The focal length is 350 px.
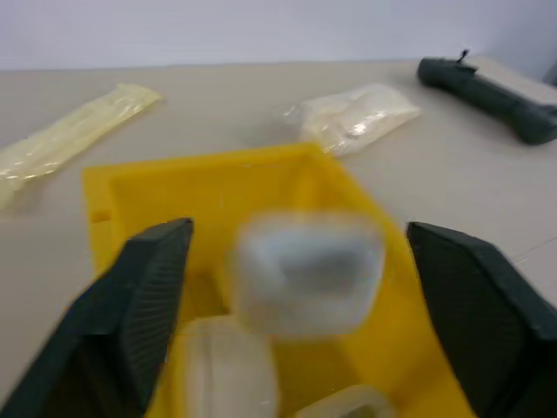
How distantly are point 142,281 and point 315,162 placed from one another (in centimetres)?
13.4

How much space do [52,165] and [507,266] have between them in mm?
322

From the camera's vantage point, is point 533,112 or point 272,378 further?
point 533,112

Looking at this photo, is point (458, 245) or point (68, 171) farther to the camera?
point (68, 171)

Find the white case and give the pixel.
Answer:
[306,273]

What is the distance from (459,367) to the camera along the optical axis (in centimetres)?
7.3

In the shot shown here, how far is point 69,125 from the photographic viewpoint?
318mm

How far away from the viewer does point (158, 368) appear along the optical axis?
0.071m

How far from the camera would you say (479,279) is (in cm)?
6.6

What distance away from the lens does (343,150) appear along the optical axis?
1.149ft

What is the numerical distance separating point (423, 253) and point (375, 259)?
1.4 cm

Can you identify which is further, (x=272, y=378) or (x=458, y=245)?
(x=272, y=378)

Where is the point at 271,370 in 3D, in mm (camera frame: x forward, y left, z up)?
(156, 3, -73)

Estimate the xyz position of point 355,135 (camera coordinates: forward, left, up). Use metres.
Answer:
(0.358, -0.082, 0.078)

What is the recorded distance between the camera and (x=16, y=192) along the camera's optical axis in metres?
0.259

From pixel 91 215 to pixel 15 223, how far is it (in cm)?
14.6

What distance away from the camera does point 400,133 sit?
0.419 meters

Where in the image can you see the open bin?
(210, 186)

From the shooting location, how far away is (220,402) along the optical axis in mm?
144
